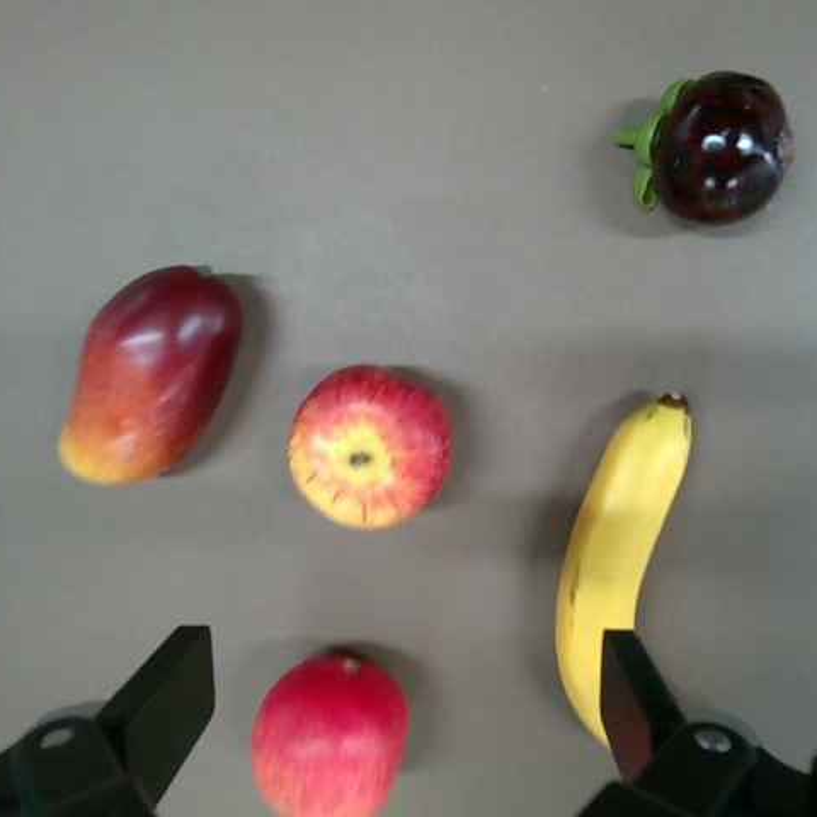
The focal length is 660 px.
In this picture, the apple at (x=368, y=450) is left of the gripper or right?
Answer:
left
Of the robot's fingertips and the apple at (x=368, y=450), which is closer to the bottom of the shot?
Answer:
the robot's fingertips
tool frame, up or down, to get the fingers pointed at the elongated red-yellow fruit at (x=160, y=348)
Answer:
up
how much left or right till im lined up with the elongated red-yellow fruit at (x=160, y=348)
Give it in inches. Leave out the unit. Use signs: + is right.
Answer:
-4.7
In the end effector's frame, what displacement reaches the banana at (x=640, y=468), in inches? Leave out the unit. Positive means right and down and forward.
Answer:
[+3.8, -1.0, +5.4]
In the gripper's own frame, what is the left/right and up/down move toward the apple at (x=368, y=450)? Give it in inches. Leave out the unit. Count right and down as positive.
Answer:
[-0.9, -1.5]
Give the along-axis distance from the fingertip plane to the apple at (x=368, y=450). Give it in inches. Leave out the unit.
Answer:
4.8
